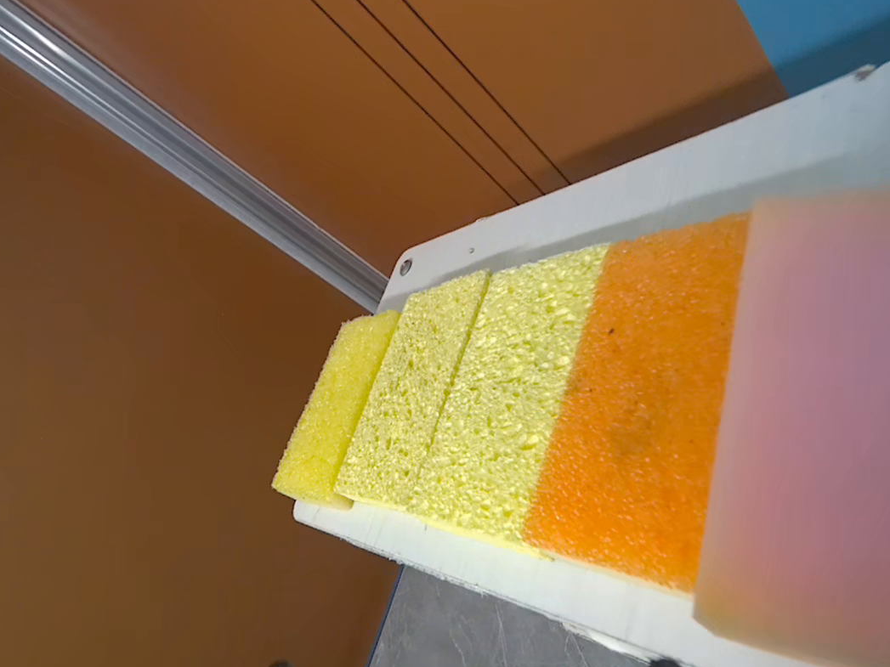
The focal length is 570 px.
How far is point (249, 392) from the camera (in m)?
0.778
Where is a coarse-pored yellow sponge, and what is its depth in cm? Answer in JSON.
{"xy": [481, 471], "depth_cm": 23.1}
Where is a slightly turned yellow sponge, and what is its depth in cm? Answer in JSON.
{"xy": [305, 478], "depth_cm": 33.4}
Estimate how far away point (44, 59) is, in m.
0.643
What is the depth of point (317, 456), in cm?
33.5
